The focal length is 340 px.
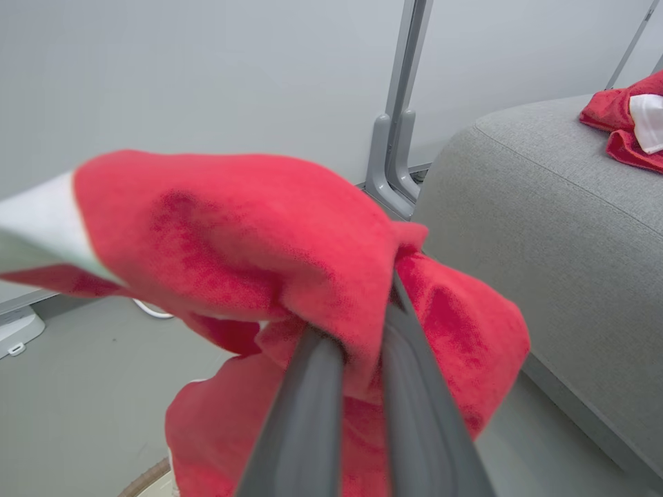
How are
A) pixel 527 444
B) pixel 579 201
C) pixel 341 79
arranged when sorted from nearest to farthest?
1. pixel 579 201
2. pixel 527 444
3. pixel 341 79

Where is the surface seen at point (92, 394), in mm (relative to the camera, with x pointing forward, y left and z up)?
(502, 333, -204)

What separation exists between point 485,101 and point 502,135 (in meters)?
0.520

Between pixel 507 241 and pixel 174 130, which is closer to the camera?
pixel 507 241

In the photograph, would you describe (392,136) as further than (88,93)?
Yes

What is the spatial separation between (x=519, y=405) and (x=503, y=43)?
2.579 feet

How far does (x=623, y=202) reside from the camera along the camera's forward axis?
0.318 m

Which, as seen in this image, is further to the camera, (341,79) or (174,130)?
(341,79)

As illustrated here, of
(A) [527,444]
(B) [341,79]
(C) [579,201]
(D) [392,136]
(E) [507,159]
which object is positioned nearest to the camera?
(C) [579,201]

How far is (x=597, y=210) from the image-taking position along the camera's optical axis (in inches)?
12.97

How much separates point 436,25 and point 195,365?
29.07 inches

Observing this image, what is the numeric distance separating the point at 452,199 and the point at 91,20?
0.484m

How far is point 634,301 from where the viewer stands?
30.5 cm

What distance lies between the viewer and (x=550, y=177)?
36.9 cm

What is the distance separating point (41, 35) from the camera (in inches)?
14.07

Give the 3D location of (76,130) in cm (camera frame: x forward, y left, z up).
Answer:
(42.9, 30.9, 14.3)

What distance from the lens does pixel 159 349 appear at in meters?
0.556

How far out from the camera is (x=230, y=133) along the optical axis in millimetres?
537

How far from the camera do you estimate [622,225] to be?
31.1cm

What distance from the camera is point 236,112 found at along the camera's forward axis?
1.712 feet

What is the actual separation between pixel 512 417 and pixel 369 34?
25.94 inches

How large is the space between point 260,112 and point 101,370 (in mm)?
453

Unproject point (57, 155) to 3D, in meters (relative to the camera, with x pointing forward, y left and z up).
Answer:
(0.435, 0.335, 0.114)
